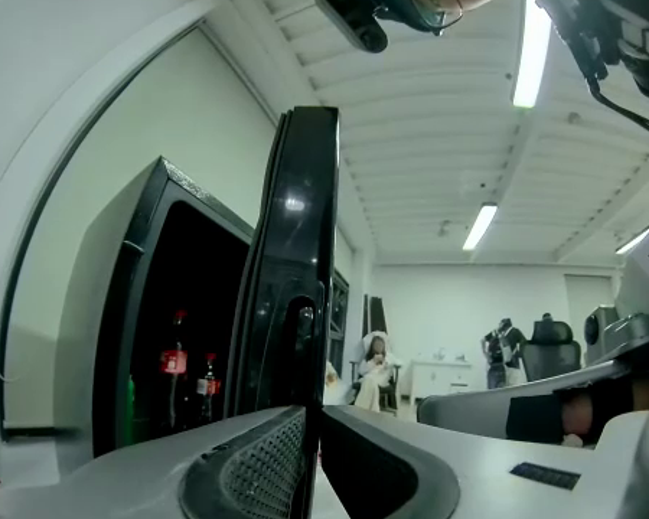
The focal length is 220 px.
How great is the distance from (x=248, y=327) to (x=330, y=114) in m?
0.166

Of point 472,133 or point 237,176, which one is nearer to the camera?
point 237,176

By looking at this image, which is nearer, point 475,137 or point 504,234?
point 475,137

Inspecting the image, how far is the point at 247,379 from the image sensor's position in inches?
3.79

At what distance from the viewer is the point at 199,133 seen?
1.059 meters

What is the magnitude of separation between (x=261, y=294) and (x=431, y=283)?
15.504 ft

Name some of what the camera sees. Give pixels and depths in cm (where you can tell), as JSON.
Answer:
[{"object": "fridge door", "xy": [290, 248], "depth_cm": 12.1}, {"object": "dark fridge", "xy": [152, 322]}]

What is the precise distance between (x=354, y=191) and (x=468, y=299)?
308.4 centimetres

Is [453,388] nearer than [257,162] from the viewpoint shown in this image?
No

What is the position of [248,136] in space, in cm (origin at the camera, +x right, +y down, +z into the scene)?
(-53.4, -92.4, 148.6)

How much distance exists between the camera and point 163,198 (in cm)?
20.7

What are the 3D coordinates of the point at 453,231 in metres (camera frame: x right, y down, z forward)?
(2.212, -0.537, 3.546)

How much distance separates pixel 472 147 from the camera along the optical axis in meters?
2.096

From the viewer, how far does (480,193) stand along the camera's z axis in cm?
264.9

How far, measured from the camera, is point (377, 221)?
12.225ft

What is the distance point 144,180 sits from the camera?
193mm

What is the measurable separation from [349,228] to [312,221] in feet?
11.325

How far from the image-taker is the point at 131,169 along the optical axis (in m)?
0.701
